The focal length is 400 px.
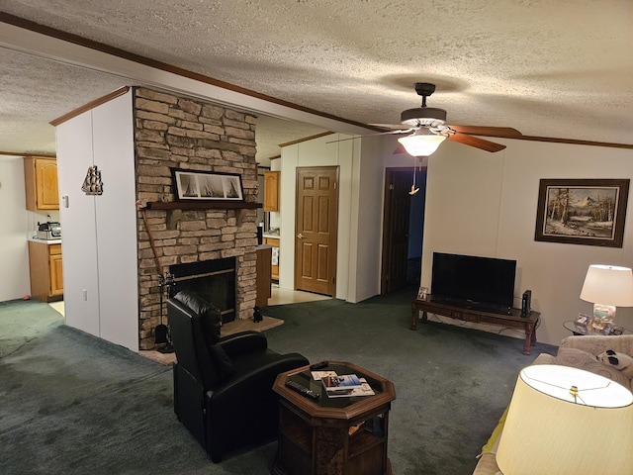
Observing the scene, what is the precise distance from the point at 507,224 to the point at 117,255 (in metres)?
4.28

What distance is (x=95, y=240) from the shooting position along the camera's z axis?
422cm

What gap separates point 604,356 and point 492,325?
88.8 inches

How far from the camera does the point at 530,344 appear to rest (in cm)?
439

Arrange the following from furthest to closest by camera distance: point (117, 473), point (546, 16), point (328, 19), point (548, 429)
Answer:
point (117, 473), point (328, 19), point (546, 16), point (548, 429)

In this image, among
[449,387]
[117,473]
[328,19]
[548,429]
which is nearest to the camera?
[548,429]

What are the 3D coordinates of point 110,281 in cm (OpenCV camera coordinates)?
(-207, 44, 407)

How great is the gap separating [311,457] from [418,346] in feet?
8.36

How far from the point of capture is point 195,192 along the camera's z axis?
13.1 ft

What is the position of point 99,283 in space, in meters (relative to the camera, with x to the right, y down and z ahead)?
(-2.27, 0.48, 4.23)

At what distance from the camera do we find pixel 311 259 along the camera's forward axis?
6.65 meters

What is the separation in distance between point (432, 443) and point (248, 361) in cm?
132

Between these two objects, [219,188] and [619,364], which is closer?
[619,364]

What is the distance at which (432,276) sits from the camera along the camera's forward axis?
16.5ft

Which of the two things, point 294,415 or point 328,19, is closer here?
point 328,19

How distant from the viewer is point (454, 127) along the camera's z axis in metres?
2.72

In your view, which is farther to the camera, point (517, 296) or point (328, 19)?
point (517, 296)

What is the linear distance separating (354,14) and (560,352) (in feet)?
8.66

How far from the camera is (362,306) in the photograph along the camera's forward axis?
594cm

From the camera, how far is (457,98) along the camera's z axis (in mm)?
3098

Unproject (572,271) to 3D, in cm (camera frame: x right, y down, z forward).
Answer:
(278, 37, 440)

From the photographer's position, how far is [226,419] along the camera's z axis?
2.38 meters

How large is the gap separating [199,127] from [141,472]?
2999 millimetres
